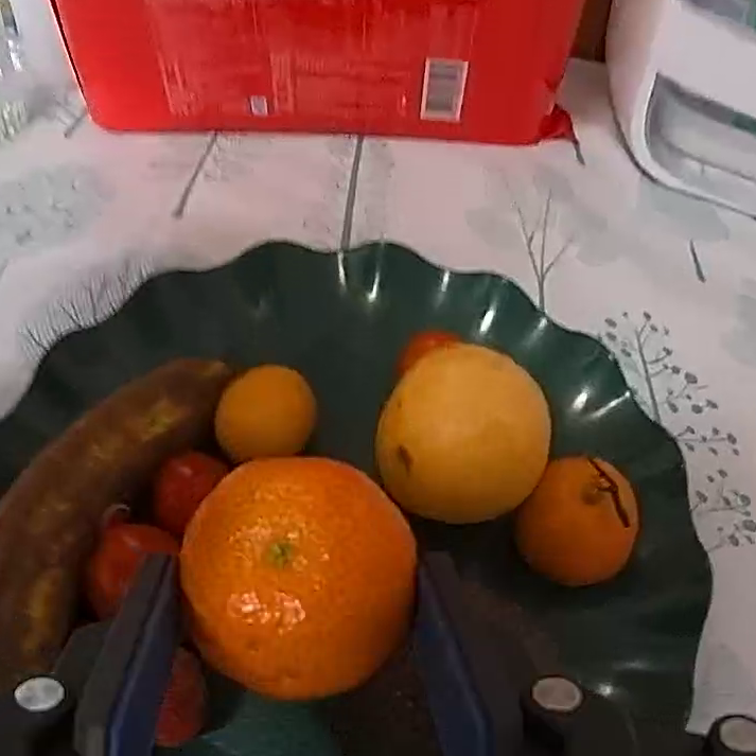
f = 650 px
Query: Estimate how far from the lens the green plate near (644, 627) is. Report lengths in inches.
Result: About 6.6 inches.
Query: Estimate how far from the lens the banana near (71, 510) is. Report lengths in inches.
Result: About 7.0 inches.
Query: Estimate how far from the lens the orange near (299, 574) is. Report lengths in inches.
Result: About 4.0 inches.
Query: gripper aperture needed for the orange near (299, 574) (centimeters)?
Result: 4.2 centimeters or so.
